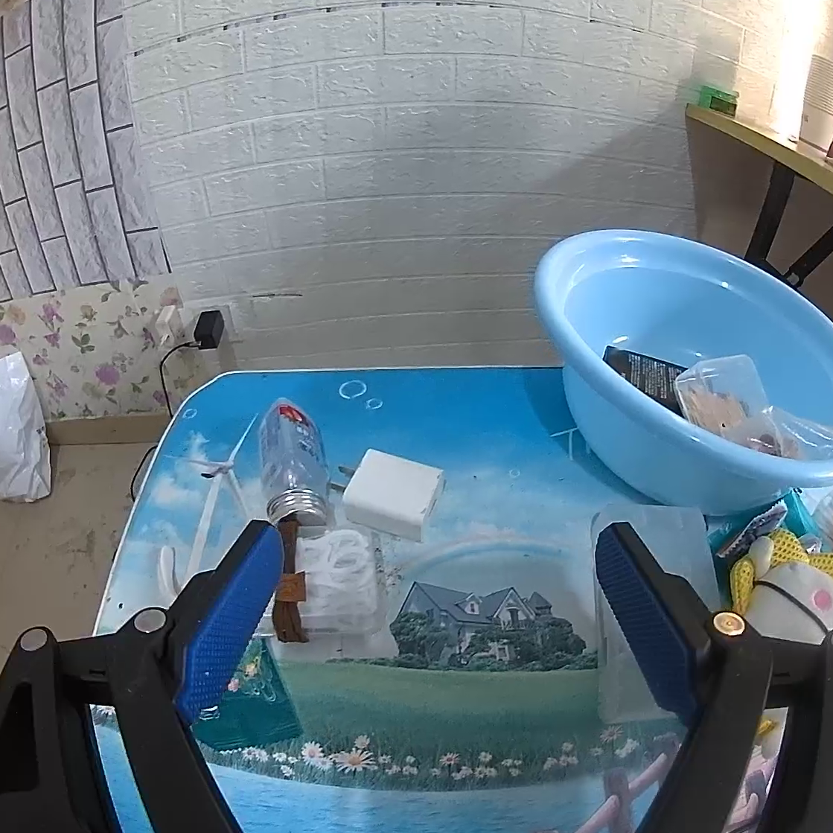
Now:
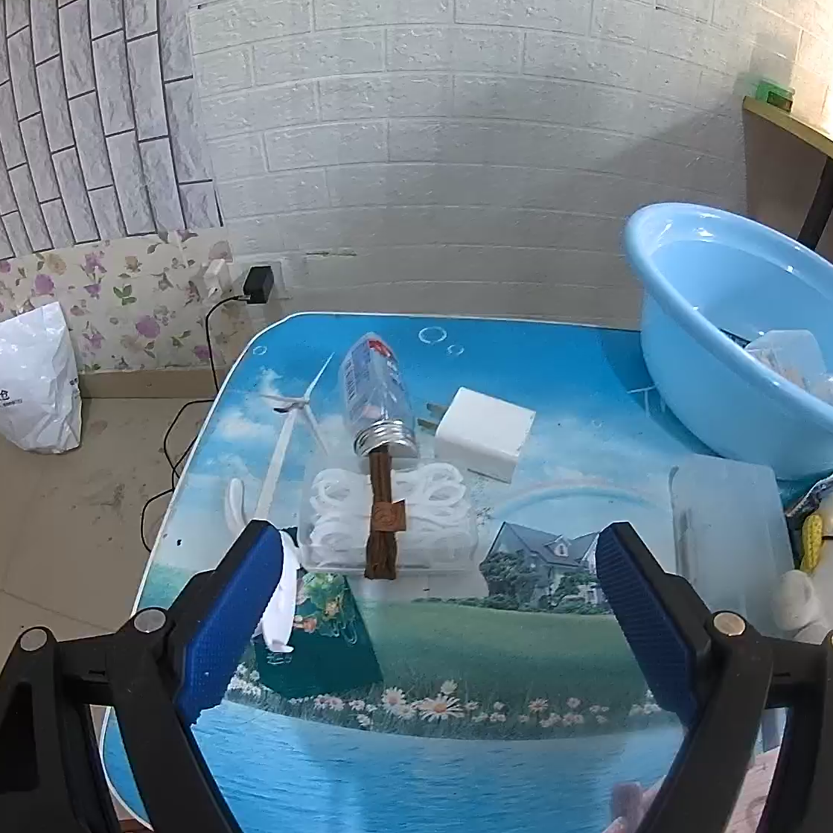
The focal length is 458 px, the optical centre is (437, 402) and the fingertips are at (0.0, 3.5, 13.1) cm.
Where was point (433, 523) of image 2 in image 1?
[337, 590]
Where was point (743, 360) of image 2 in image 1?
[649, 411]
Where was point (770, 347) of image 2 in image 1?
[702, 375]
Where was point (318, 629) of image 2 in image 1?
[240, 688]
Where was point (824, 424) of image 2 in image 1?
[743, 472]
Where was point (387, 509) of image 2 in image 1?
[288, 580]
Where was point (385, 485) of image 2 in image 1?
[291, 555]
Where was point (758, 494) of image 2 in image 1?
[682, 539]
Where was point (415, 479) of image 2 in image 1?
[322, 546]
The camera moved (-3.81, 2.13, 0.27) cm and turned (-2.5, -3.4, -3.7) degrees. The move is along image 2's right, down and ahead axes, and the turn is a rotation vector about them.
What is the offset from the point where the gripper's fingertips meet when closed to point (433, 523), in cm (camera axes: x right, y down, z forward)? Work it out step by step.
In image 1: (337, 590)
Lens distortion: too large to triangulate
Depth ≈ 19.6 cm
Right of the camera = (x − centre x) × depth ÷ focal length = (433 − 437) × 19.6 ÷ 458 = -0.2 cm
Down from the camera = (y − centre y) × depth ÷ focal length = (523 − 402) × 19.6 ÷ 458 = 5.2 cm
Offset = (right, down, depth) − fingertips = (-0.2, 5.2, 19.6) − (0.0, 3.5, 13.1) = (-0.2, 1.7, 6.5) cm
Is that point where the fingertips would close? no
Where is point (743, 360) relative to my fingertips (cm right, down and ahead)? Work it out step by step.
In image 1: (649, 411)
Lens distortion: too large to triangulate
Depth ≈ 17.2 cm
Right of the camera ≈ 13.8 cm
Down from the camera ≈ -1.9 cm
Offset = (right, down, depth) − fingertips = (13.8, -1.9, 17.2) − (0.0, 3.5, 13.1) = (13.8, -5.4, 4.1) cm
Is that point where the fingertips would close? no
